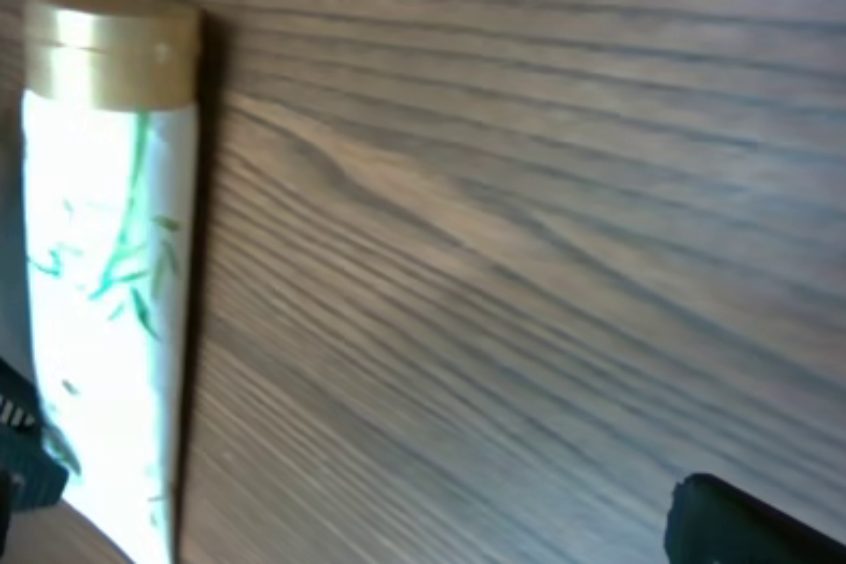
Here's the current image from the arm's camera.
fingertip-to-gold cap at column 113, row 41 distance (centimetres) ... 14
